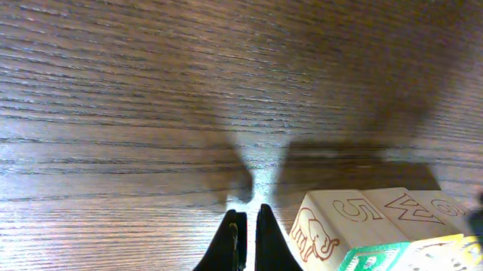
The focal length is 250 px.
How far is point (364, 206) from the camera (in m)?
0.106
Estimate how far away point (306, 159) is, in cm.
10.0
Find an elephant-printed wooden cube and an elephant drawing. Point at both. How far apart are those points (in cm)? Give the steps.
Elephant-printed wooden cube: at (344, 236), depth ≈ 8.9 cm
Elephant drawing: at (315, 244), depth ≈ 9.8 cm
Gap across the image ≈ 1.0 cm
Depth gap = 9.8 - 8.9 = 0.9 cm
Distance = √(gap across the image² + depth gap²) = √(1.0² + 0.9²) = 1.3 cm
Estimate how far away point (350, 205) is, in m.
0.105
